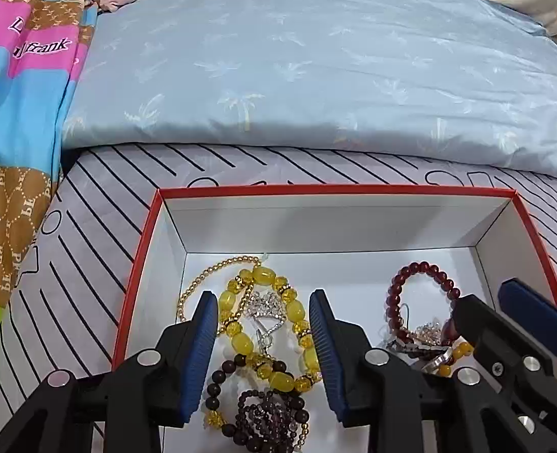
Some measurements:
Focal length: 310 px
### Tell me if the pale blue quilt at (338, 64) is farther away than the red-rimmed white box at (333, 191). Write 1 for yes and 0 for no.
1

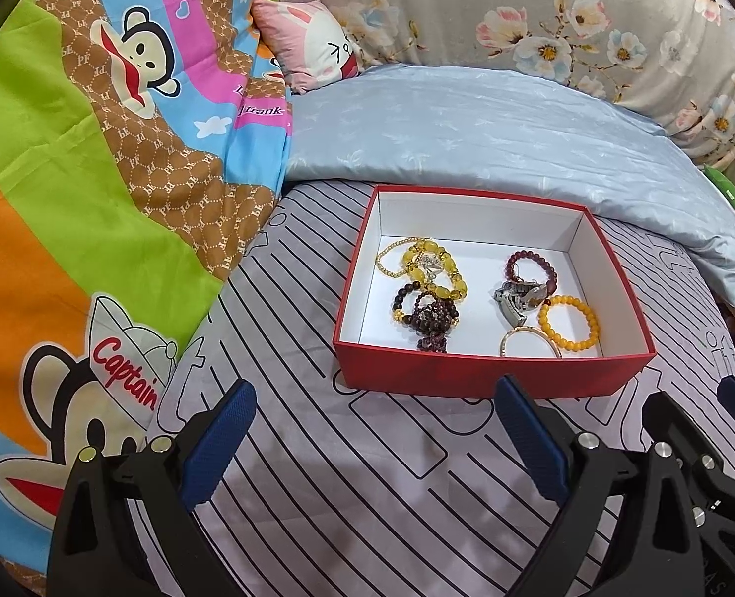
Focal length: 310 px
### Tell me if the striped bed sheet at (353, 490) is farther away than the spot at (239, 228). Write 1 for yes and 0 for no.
0

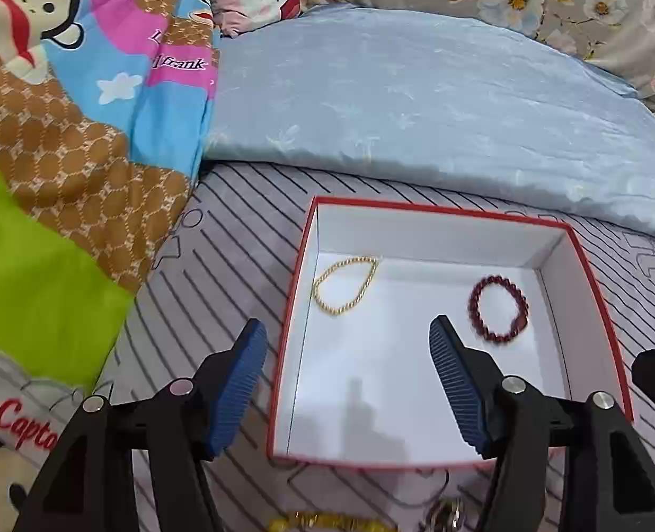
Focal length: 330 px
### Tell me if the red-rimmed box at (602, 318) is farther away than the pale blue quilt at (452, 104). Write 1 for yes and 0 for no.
0

